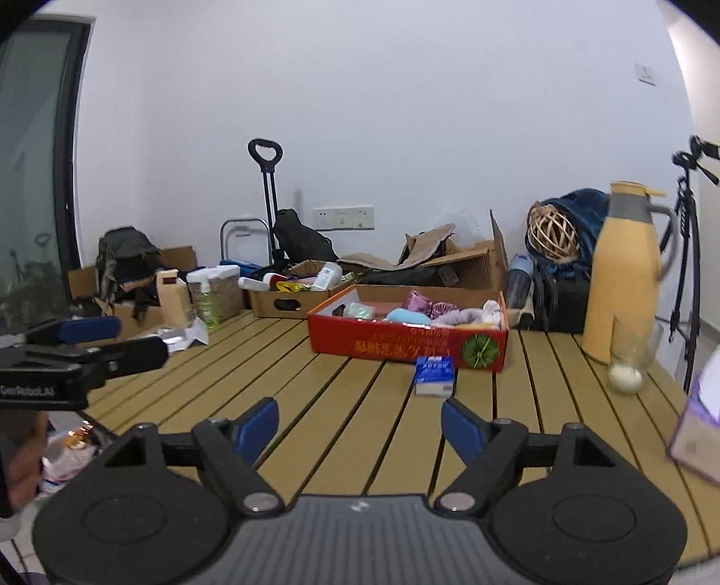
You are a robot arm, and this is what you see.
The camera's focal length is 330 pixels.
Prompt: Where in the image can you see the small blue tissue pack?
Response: column 434, row 376

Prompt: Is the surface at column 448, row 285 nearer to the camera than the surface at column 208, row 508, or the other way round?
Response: surface at column 208, row 508

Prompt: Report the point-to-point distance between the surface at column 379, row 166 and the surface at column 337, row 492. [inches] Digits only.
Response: 46

